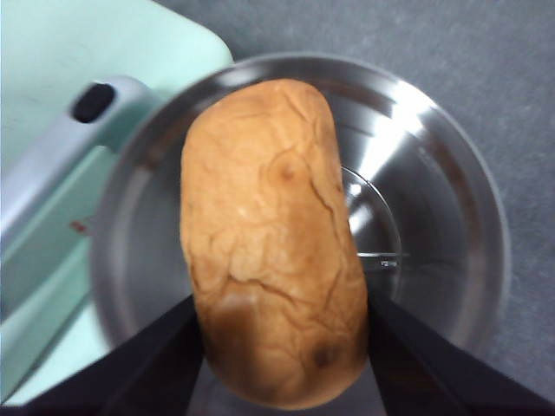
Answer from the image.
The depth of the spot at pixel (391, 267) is 7.5 inches.
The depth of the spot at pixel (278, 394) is 3.7 inches.
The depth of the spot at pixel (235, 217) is 3.7 inches.
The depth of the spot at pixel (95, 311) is 5.5 inches.
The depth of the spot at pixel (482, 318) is 5.6 inches.
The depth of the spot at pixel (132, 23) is 9.7 inches.
